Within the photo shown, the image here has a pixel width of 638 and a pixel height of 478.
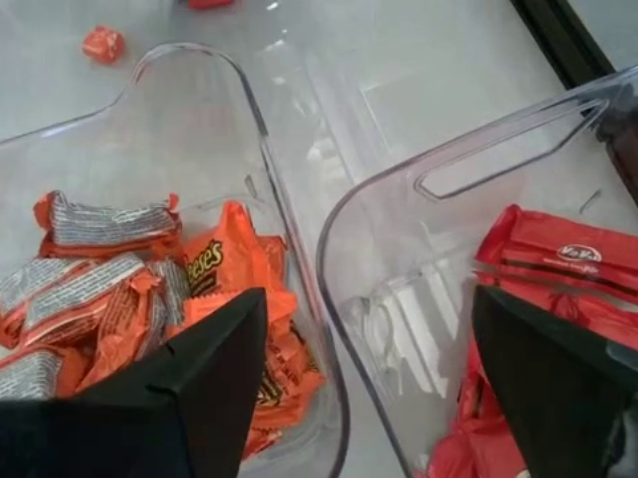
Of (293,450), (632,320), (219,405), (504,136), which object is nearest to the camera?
(219,405)

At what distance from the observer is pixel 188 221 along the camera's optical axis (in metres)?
0.26

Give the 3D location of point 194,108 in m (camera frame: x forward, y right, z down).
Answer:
(0.287, -0.082, -0.087)

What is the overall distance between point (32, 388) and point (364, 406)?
14.6cm

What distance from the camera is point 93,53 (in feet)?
0.99

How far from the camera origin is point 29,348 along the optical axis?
0.20m

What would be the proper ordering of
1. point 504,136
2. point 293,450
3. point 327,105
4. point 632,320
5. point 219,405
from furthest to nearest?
point 327,105
point 504,136
point 293,450
point 632,320
point 219,405

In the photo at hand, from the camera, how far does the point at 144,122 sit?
0.29 metres

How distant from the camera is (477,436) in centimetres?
18.0

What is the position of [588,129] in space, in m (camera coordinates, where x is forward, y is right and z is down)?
(0.250, 0.161, -0.065)

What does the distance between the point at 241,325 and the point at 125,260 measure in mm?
164

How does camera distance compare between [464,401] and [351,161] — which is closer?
[464,401]

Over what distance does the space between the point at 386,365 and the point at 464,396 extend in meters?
0.04

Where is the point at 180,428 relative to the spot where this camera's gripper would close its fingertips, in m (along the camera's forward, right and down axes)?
(-0.051, -0.033, 0.007)

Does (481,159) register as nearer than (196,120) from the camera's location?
Yes

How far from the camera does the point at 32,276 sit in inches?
9.08

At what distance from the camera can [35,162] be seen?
286mm

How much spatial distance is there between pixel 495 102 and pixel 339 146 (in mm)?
101

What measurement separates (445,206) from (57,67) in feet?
0.95

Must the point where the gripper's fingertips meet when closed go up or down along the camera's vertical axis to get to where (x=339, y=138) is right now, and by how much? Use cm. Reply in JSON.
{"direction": "up", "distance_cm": 8.1}

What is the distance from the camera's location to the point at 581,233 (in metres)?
0.20

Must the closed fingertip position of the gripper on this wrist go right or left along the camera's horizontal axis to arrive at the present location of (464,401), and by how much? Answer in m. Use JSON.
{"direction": "right", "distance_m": 0.050}

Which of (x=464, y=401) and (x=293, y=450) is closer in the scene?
(x=464, y=401)

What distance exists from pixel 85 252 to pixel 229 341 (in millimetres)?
181

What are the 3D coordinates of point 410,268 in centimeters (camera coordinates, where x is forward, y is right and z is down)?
(23.4, 5.0, 1.6)

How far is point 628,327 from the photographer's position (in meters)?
0.18

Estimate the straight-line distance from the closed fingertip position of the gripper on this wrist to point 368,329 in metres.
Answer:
0.12
